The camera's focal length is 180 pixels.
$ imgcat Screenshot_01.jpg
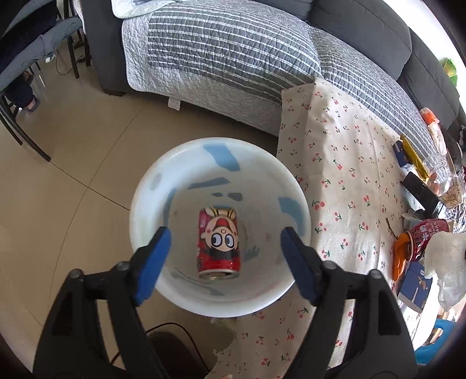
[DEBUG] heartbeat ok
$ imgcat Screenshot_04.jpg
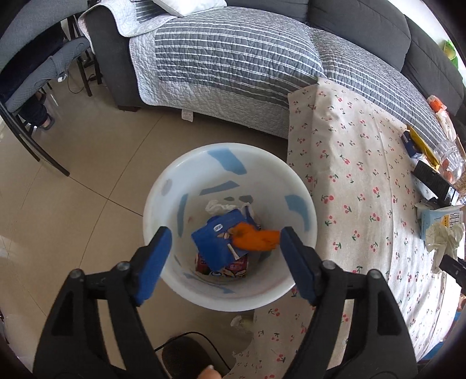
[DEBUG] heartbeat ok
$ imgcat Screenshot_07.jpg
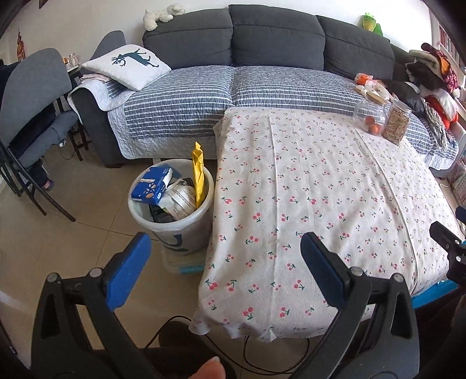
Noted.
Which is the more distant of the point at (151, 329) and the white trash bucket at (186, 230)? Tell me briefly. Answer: The point at (151, 329), by depth.
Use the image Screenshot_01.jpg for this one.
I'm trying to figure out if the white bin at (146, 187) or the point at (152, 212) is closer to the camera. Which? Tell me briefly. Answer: The white bin at (146, 187).
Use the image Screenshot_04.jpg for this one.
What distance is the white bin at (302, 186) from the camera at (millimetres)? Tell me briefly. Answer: The camera is 198 mm from the white bin at (302, 186).
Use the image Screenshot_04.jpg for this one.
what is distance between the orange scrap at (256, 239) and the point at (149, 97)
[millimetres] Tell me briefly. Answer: That's roughly 562 mm.
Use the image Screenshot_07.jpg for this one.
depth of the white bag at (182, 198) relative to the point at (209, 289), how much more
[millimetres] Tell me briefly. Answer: Roughly 134 mm.
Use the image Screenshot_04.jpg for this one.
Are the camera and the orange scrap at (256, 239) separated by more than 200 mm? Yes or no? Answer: Yes
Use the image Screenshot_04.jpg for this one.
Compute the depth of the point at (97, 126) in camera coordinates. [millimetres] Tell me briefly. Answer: Its depth is about 649 mm.
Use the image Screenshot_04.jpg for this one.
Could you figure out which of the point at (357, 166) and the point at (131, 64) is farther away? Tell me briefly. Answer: I'd go with the point at (131, 64).
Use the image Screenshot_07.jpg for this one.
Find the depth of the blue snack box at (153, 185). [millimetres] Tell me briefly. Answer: I'd estimate 341 mm.
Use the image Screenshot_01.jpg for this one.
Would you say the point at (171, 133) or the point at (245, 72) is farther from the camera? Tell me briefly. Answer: The point at (171, 133) is further.
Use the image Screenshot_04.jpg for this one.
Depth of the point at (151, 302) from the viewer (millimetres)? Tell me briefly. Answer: The depth is 373 mm.
